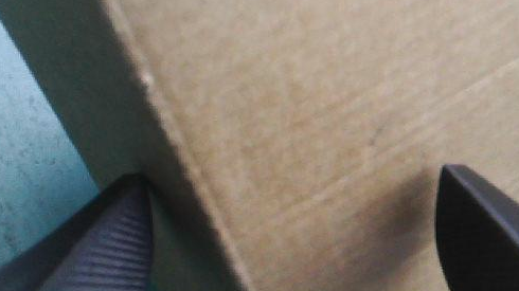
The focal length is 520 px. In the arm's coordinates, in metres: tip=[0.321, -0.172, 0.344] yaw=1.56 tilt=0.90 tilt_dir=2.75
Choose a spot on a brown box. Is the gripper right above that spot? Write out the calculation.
Brown box: at (325, 33)
Going straight down, the gripper lands at: (296, 207)
Error right in the image ≈ -0.009 m (as if seen from straight overhead; perspective puts the point's pixel right of the landing spot)
Error up in the image ≈ 0.026 m
Image right, in the arm's axes = (cos(yaw), sin(yaw)) = (cos(1.56), sin(1.56)) = (0.011, 1.000)
Image up, in the arm's axes = (-sin(yaw), cos(yaw)) = (-1.000, 0.011)
Move = error right * image right + error up * image up = -0.009 * (0.011, 1.000) + 0.026 * (-1.000, 0.011) = (-0.026, -0.009) m
Target = tip + move = (0.321, -0.172) + (-0.026, -0.009) = (0.295, -0.181) m
Distance to move = sqrt((-0.026)^2 + (-0.009)^2) = 0.028 m
Lined up (within 0.02 m)? 0.028 >= 0.02, so no
